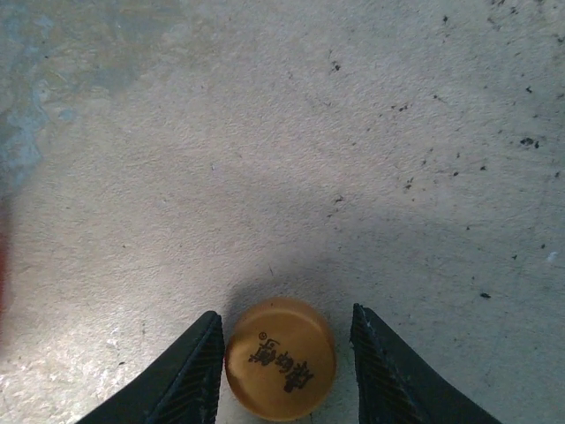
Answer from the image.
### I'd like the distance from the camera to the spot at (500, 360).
approx. 9.7 cm

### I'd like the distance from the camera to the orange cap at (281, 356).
approx. 8.9 cm

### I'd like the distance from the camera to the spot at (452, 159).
approx. 10.2 cm

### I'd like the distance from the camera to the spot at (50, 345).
approx. 10.3 cm

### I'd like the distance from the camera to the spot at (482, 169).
approx. 10.2 cm

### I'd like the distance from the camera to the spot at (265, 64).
approx. 10.7 cm

